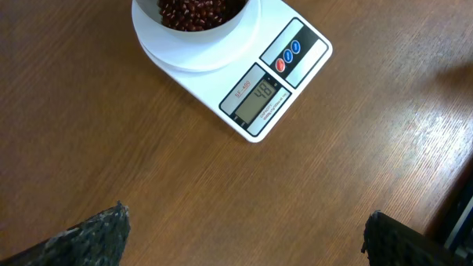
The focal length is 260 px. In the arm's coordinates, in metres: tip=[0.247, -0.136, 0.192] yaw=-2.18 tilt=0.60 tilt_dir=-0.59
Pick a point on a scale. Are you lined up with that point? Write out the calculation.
Scale: pixel (246, 71)
Spot straight below the gripper: (251, 187)
Offset right in the image ≈ -0.008 m
Offset up in the image ≈ 0.131 m
Image right, in the arm's axes = (cos(yaw), sin(yaw)) = (cos(-2.18), sin(-2.18)) = (-0.572, -0.820)
Image up, in the arm's axes = (-sin(yaw), cos(yaw)) = (0.820, -0.572)
Move = offset right × image right + offset up × image up = -0.008 × (-0.572, -0.820) + 0.131 × (0.820, -0.572) = (0.112, -0.068) m
New position = tip + move = (0.247, -0.136) + (0.112, -0.068) = (0.359, -0.204) m
Distance to move = √(0.112² + (-0.068)²) = 0.131 m
Lined up (within 0.02 m)? 0.131 ≥ 0.02, so no
